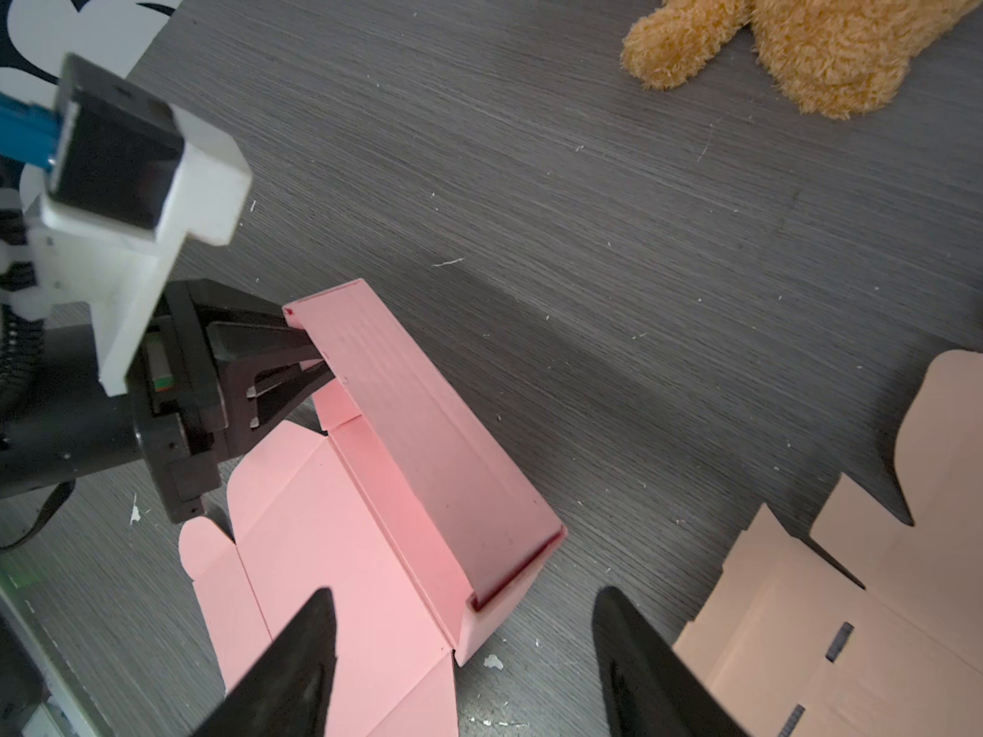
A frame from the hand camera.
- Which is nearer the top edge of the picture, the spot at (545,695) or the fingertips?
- The fingertips
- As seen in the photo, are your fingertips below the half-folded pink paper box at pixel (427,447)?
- Yes
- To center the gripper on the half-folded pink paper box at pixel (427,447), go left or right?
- Left
